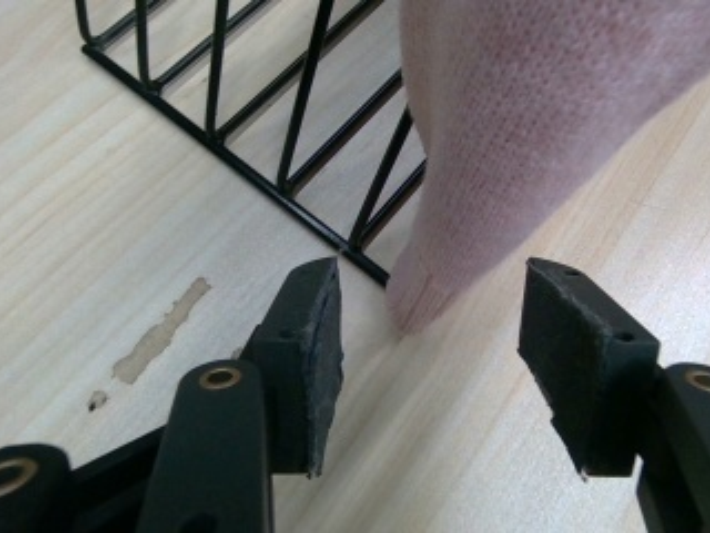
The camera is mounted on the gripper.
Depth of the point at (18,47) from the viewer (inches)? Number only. 7.5
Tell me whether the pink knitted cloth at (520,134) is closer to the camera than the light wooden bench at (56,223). Yes
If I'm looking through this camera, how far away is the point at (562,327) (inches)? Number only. 3.3
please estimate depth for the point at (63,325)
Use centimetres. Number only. 15.8
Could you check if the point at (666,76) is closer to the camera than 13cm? Yes
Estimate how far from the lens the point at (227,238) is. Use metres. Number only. 0.167
